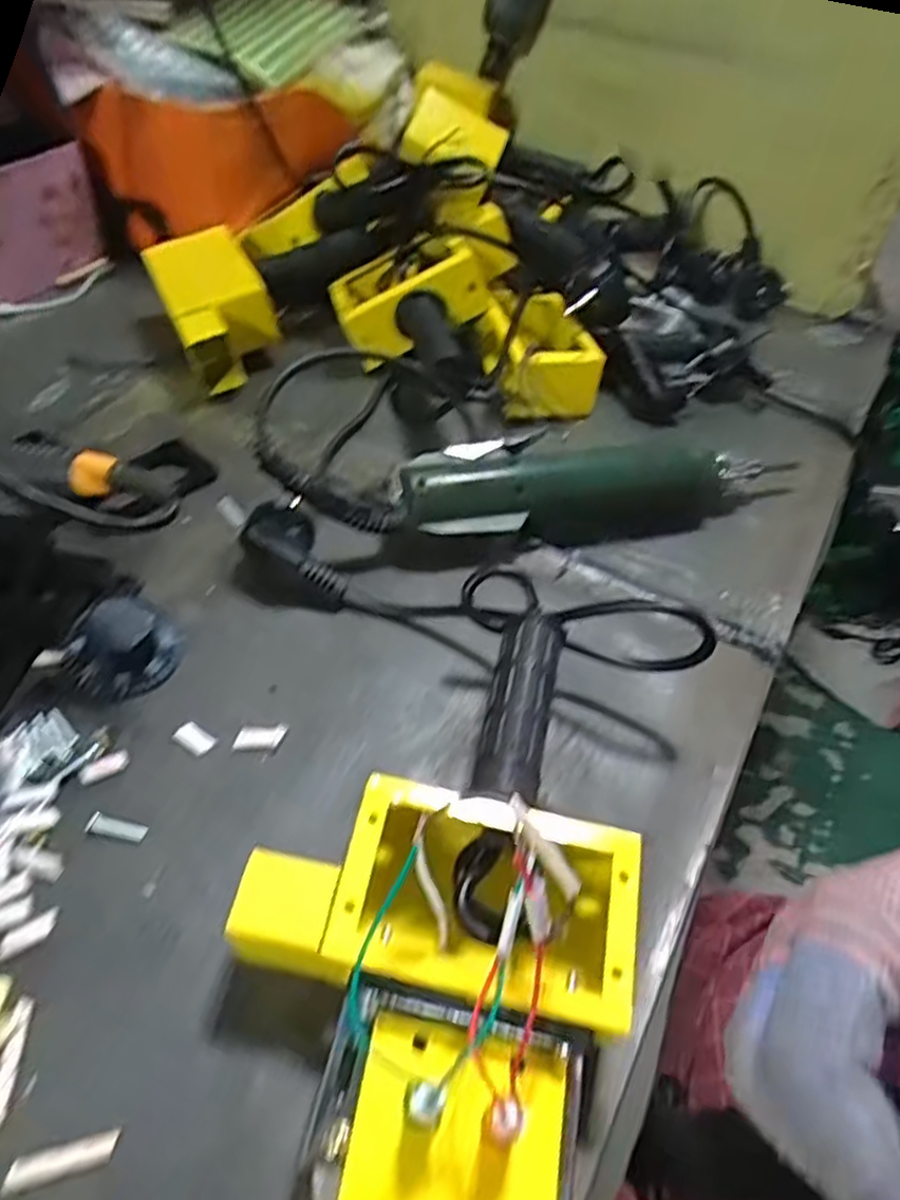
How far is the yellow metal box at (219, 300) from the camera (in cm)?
52.4
